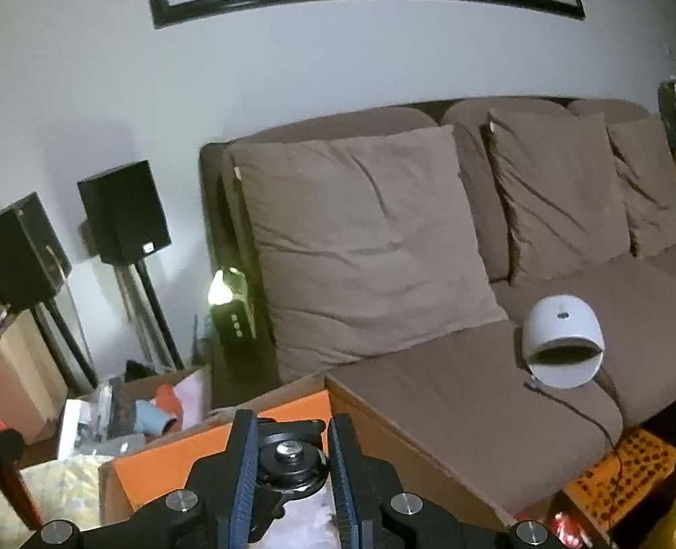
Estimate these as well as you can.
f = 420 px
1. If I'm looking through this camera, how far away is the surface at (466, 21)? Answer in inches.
47.0
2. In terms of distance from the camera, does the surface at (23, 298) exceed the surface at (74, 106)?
No
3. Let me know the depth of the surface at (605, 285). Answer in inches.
38.6
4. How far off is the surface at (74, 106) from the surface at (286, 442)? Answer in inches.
45.6
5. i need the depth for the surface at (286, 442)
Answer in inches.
4.4
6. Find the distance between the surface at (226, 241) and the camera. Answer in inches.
42.3
